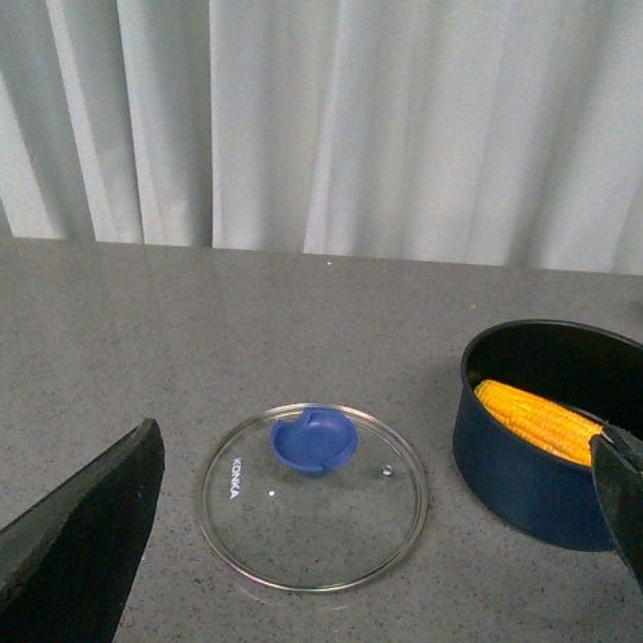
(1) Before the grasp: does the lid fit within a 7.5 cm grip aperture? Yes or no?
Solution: No
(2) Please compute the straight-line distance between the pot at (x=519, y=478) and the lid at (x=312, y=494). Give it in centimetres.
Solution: 14.3 cm
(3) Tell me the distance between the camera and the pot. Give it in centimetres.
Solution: It's 34.3 cm away.
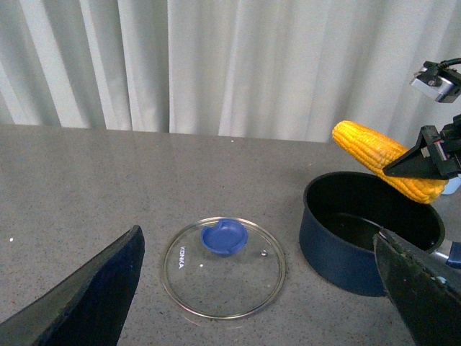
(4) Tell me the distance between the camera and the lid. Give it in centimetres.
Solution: It's 37.1 cm away.
